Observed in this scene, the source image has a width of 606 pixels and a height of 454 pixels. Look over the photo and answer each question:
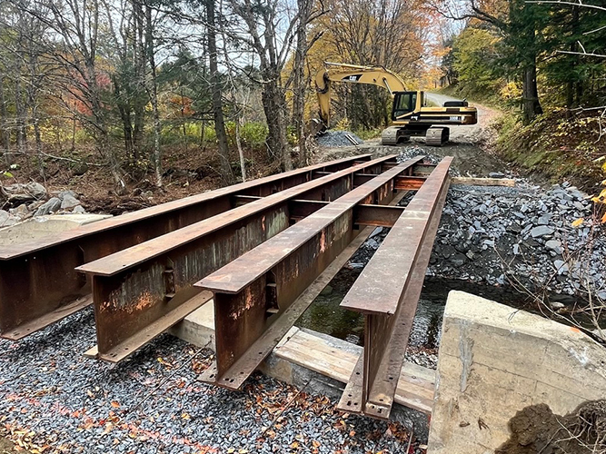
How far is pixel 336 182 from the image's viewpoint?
5985 millimetres

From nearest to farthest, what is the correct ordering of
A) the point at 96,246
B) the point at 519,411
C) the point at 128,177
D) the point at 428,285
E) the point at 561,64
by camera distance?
the point at 519,411, the point at 96,246, the point at 428,285, the point at 561,64, the point at 128,177

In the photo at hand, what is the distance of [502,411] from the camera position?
7.27ft

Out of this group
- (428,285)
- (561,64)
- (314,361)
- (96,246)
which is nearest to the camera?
(314,361)

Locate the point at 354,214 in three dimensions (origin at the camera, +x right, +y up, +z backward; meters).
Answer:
(0.60, 0.14, -4.57)

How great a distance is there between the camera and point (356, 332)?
5.84 m

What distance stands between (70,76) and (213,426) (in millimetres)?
13613

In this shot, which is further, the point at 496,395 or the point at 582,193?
the point at 582,193

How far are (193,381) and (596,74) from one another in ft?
39.7

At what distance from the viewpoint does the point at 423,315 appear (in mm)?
6505

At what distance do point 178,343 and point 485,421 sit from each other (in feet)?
8.00

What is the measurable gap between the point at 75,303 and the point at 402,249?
2.91 meters

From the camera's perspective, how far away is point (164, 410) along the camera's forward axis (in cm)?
267

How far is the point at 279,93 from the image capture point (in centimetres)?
1267

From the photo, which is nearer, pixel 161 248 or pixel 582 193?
pixel 161 248

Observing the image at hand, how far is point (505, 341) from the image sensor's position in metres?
2.13

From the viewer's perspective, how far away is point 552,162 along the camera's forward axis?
33.7ft

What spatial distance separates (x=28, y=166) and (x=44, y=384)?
18.7 m

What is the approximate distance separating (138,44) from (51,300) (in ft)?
43.7

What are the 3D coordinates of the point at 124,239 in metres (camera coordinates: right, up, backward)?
(-1.77, -0.12, -3.80)

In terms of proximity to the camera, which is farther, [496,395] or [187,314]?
[187,314]

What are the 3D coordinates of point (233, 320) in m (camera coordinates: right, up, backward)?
(-0.46, -0.62, -2.55)

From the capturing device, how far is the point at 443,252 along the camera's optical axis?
29.0 feet
